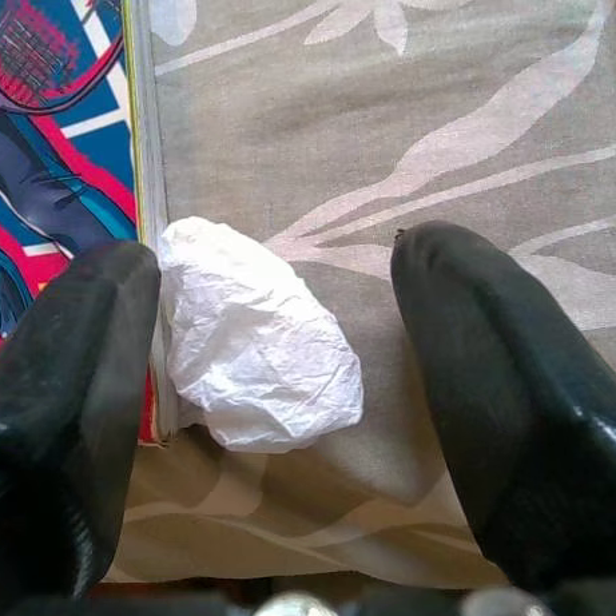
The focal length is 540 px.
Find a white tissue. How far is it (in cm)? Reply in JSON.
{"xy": [261, 357], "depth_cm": 9.9}
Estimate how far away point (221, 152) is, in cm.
12.4
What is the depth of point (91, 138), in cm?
11.9
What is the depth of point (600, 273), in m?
0.104
